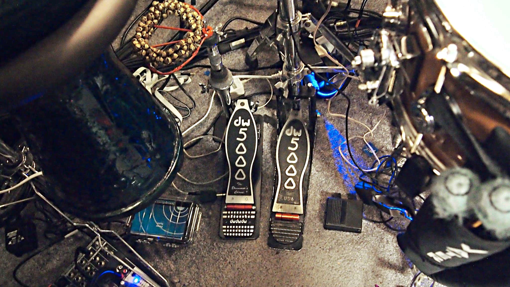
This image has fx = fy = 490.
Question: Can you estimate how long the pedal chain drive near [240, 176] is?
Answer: around 11.4 in

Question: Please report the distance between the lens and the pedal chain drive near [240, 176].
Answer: About 40.2 in from the camera.

